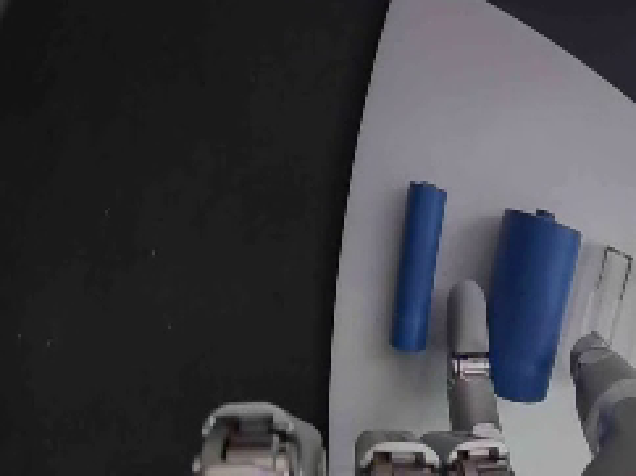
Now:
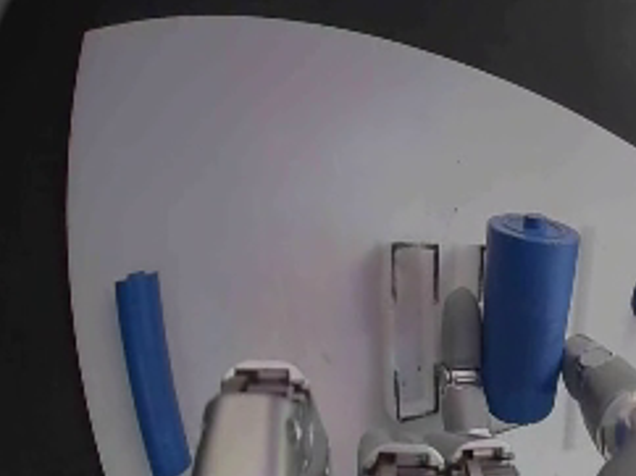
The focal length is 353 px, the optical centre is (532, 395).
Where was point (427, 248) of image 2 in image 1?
[621, 256]
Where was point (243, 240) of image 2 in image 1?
[493, 195]
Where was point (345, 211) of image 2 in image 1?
[568, 206]
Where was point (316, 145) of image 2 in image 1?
[558, 148]
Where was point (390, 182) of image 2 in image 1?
[600, 197]
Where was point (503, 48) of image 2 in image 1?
out of view
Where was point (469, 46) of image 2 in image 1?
out of view
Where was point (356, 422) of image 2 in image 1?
hidden
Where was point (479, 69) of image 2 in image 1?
out of view
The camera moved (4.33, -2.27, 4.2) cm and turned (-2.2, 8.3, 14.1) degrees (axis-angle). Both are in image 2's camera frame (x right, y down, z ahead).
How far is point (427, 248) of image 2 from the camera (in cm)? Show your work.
In image 1: (621, 256)
Lens distortion: too large to triangulate
Estimated depth ≈ 12.3 cm
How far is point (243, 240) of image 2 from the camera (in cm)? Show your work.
In image 1: (493, 195)
Lens distortion: too large to triangulate
Estimated depth ≈ 8.8 cm
